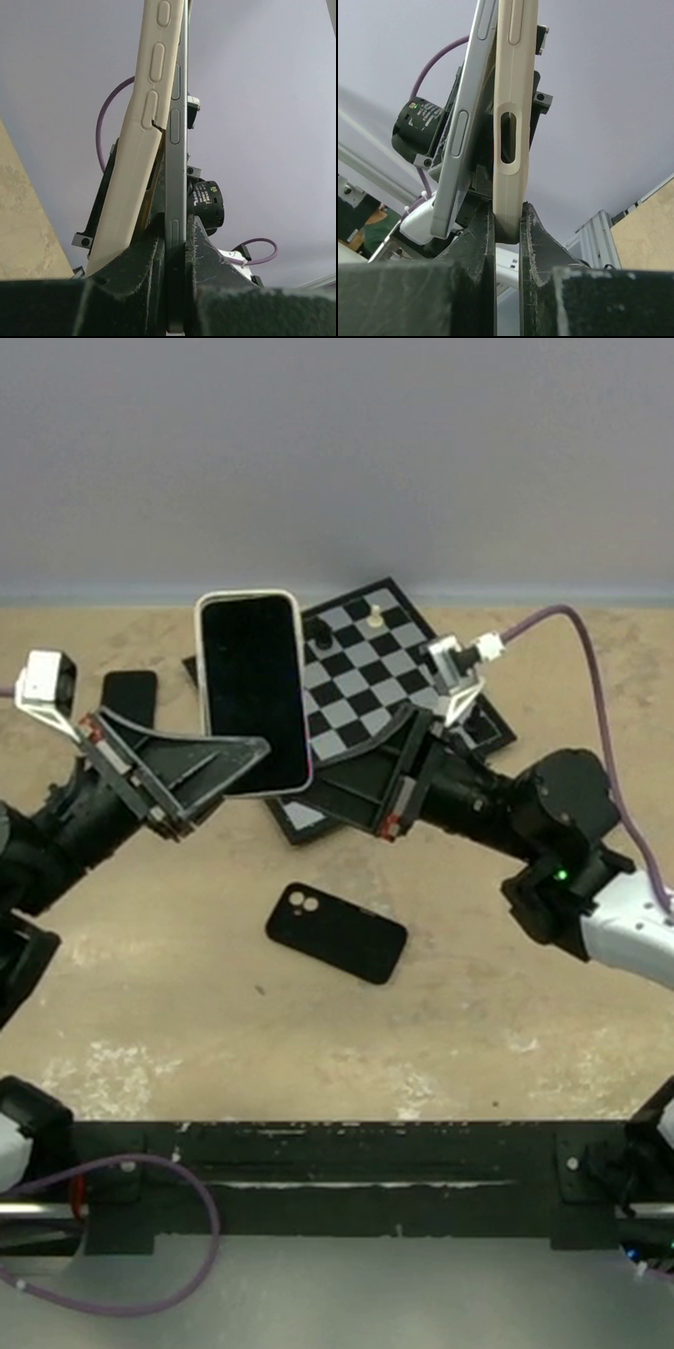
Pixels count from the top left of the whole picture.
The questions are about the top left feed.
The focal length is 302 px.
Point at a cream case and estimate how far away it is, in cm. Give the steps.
Position in the image: (138, 161)
Edge pixels: (120, 133), (159, 142)
Size in pixels = √((159 − 120)² + (142 − 133)²) = 40 px
Real size ≈ 1.3 cm
Distance from the camera = focal length × real size ÷ size in pixels = 302 × 1.3 ÷ 40 = 9.8 cm
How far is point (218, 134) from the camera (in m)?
0.805
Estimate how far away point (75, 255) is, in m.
0.827
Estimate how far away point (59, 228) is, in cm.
81.5
